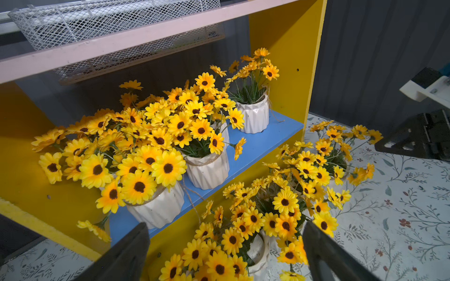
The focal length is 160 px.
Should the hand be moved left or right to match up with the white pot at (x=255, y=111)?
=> right
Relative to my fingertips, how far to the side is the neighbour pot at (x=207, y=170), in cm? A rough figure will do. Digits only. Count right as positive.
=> -3
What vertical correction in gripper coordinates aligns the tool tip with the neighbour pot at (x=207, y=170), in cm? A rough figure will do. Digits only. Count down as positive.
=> +9
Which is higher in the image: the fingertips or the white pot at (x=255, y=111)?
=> the white pot at (x=255, y=111)
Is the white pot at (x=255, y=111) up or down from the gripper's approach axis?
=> down
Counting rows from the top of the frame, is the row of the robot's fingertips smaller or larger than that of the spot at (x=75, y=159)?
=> larger
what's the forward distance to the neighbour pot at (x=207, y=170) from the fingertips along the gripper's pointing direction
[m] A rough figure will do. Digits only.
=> 0.17
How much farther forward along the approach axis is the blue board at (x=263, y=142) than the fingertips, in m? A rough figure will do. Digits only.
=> 0.29
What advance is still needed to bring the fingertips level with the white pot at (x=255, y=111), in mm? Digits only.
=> 317
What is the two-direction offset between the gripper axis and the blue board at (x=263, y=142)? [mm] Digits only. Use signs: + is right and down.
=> (+96, +94)
